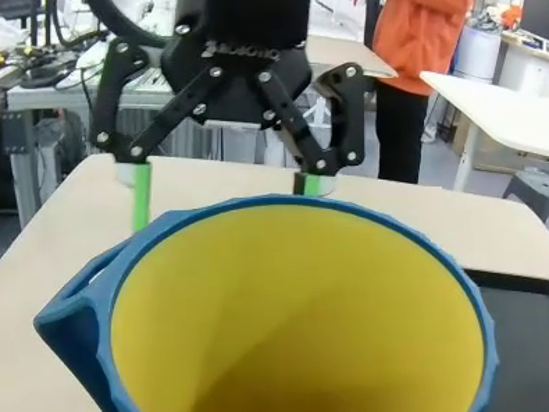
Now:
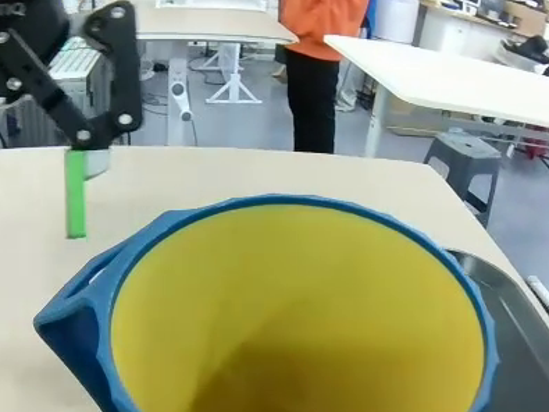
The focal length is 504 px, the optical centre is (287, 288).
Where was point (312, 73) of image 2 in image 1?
[401, 104]
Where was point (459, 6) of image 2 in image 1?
[539, 45]
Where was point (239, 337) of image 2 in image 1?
moved
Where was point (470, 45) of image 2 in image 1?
[548, 85]
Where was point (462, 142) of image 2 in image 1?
[539, 182]
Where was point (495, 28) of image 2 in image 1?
out of view
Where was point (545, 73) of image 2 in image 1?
out of view
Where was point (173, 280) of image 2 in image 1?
moved
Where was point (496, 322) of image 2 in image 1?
out of view
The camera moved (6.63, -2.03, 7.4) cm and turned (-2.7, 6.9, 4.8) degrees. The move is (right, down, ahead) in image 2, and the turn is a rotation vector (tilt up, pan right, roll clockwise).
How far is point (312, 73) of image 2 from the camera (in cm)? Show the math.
In image 1: (401, 104)
Lens distortion: too large to triangulate
Depth by eye ≈ 166.0 cm
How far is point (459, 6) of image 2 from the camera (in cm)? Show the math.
In image 1: (539, 45)
Lens distortion: too large to triangulate
Depth by eye ≈ 339.2 cm
